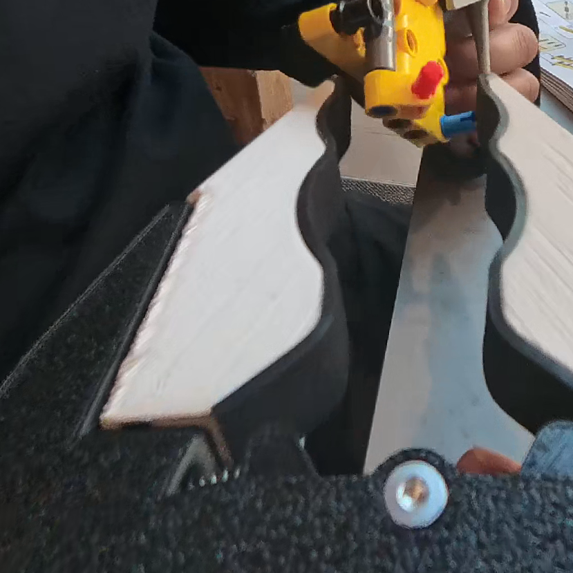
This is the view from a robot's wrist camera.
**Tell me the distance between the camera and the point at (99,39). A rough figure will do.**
The distance from the camera to the point at (99,39) comes out to 23 cm.

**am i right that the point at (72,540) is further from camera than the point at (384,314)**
no

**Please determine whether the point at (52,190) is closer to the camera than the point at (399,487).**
no

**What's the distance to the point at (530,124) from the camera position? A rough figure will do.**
The depth at the point at (530,124) is 10 cm.

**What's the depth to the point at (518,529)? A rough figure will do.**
The point at (518,529) has a depth from the camera of 5 cm.

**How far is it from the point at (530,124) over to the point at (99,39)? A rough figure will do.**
The point at (530,124) and the point at (99,39) sit about 19 cm from each other.

